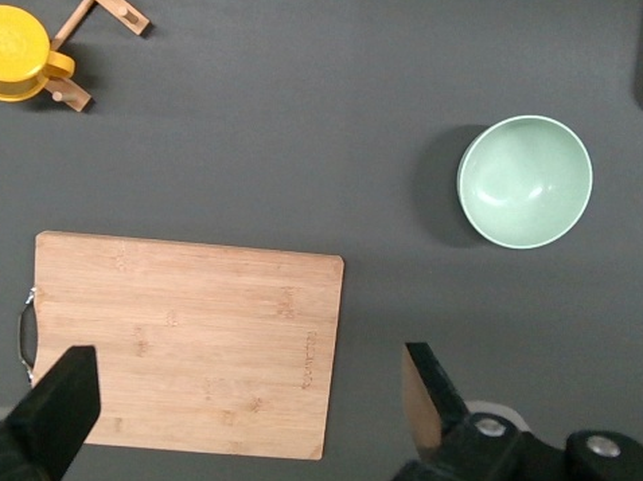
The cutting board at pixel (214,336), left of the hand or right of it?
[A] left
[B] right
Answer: [A] left
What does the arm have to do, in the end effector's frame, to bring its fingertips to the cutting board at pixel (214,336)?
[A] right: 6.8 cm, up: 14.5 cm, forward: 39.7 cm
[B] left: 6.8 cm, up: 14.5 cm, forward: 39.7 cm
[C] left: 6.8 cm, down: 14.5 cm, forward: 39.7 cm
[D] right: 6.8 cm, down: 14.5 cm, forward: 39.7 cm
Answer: [C] left: 6.8 cm, down: 14.5 cm, forward: 39.7 cm
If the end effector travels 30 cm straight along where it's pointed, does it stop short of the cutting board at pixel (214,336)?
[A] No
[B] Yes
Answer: [B] Yes
